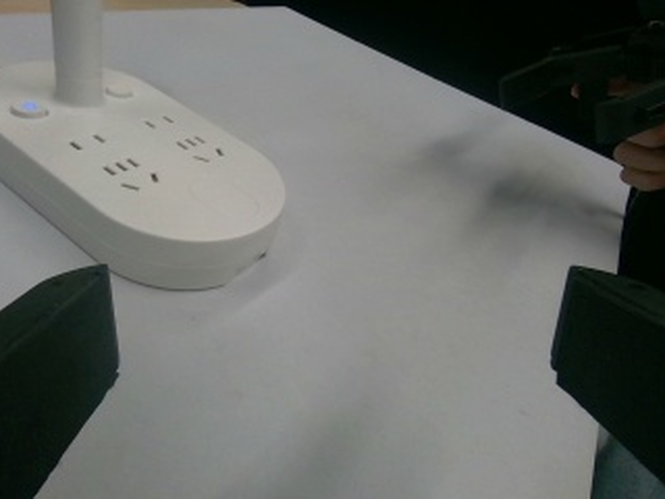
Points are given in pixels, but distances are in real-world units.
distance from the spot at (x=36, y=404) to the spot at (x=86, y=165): 0.16 m
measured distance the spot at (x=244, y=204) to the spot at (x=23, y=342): 0.15 m
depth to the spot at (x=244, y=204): 0.21 m
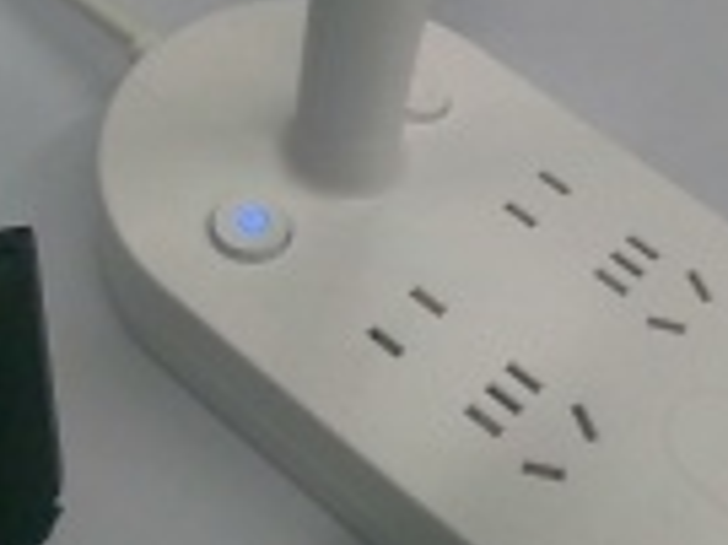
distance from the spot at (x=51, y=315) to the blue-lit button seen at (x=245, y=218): 0.05 m
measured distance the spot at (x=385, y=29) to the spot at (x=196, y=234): 0.06 m
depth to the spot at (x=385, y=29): 0.21 m
